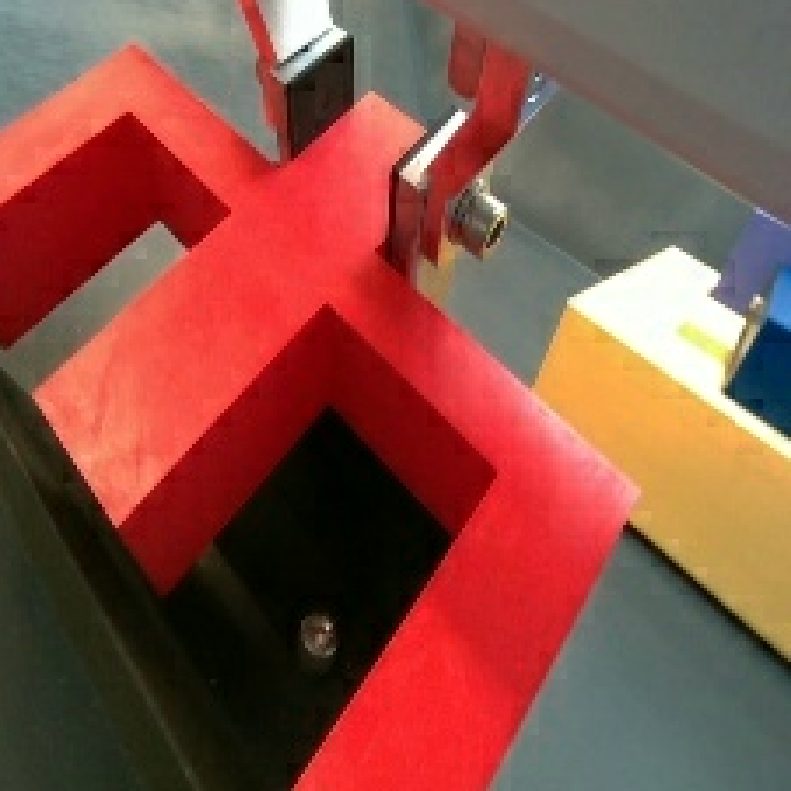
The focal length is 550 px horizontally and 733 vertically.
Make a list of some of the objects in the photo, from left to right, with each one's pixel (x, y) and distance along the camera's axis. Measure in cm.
- yellow block: [635, 362]; 21.8 cm
- blue block: [757, 379]; 20.5 cm
- purple block: [761, 250]; 30.7 cm

